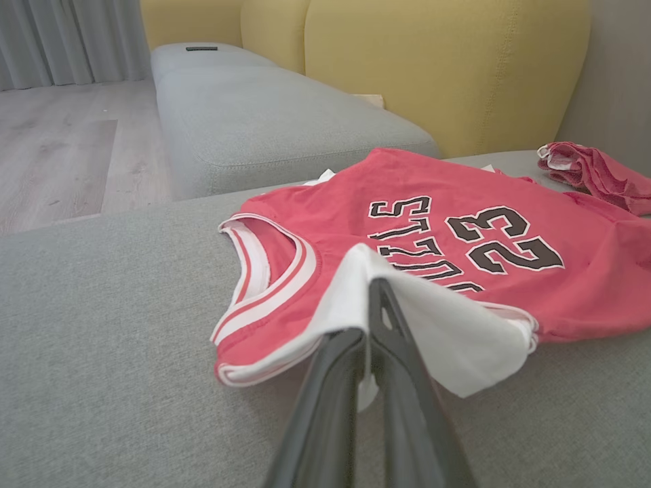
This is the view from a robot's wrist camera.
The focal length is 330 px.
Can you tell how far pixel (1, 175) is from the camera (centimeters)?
139.7cm
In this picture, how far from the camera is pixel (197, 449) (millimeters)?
166mm
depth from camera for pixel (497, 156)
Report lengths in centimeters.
55.9cm
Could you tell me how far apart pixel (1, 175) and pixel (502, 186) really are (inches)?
71.4in
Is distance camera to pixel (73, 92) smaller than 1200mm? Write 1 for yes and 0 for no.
0
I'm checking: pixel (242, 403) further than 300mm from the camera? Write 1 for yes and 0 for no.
0
